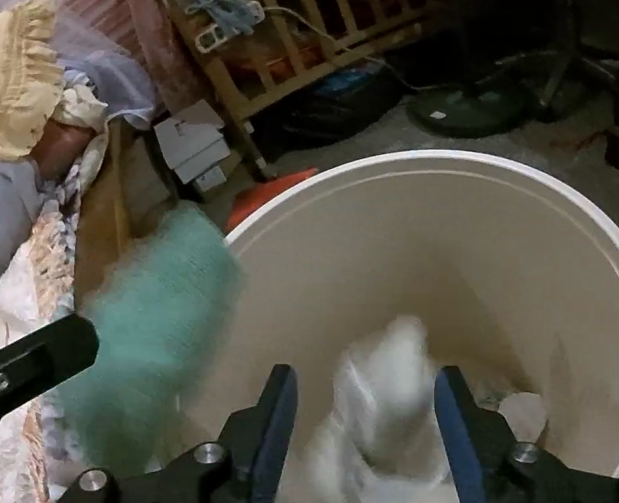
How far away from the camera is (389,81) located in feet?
3.514

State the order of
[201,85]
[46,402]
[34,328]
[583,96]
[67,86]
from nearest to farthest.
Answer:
1. [46,402]
2. [34,328]
3. [67,86]
4. [583,96]
5. [201,85]

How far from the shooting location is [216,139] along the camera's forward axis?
1075mm

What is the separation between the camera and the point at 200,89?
136.6 centimetres

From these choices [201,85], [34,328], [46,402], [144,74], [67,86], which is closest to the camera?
[46,402]

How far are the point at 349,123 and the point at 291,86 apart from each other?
0.196 meters

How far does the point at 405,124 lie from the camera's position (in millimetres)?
1081

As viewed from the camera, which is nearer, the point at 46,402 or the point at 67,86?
the point at 46,402

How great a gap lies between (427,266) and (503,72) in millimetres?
998

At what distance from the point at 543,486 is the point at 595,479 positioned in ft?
0.054

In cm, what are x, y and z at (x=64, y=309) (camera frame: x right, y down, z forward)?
(-21.3, 4.5, 29.6)

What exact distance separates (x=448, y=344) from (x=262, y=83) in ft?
2.814

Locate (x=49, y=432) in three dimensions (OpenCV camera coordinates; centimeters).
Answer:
(-17.2, 11.0, 19.9)

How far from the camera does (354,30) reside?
96.6 cm

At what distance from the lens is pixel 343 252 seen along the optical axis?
0.297 m

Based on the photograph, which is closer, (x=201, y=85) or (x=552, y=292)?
(x=552, y=292)

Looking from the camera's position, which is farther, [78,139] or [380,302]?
[78,139]

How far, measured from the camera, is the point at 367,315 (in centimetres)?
33.8

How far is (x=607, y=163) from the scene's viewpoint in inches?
28.30

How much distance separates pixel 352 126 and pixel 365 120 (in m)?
0.043

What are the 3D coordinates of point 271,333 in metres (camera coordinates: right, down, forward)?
(-0.028, 0.060, 0.288)

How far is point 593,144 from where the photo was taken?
2.532ft

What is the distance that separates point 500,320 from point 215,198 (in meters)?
0.961
